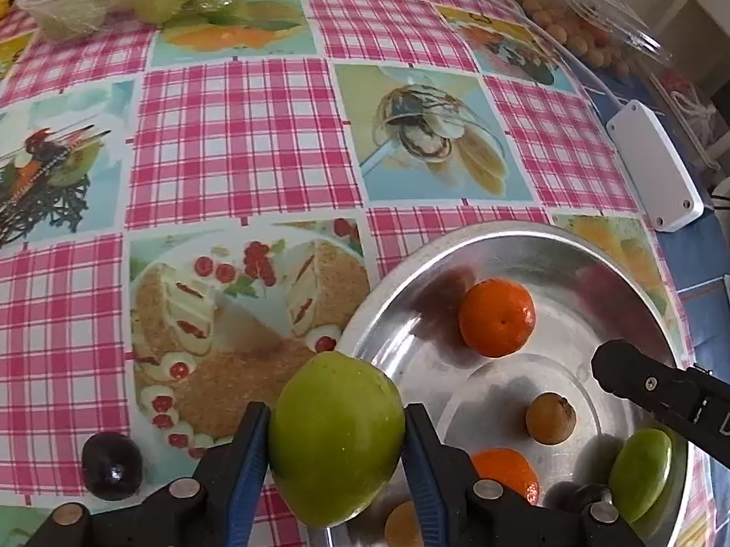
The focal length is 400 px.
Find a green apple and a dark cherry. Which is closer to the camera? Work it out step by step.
Green apple: at (336, 423), depth ≈ 9.4 cm
Dark cherry: at (112, 462), depth ≈ 12.7 cm
Compare the depths: 9.4 < 12.7
Answer: green apple
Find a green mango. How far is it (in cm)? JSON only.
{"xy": [641, 470], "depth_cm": 15.4}
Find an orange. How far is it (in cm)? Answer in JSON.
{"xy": [495, 311], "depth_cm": 16.6}
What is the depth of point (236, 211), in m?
0.19
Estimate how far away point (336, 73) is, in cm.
23.2
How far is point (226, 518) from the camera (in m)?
0.07
